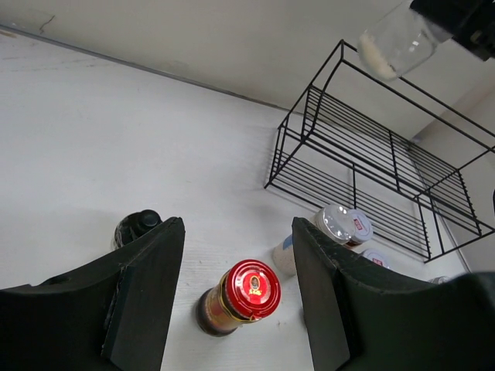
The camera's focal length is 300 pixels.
Only counting the approach direction, the red-lidded jar seen at (246, 295) is forward of the fingertip plane by 3.4cm.
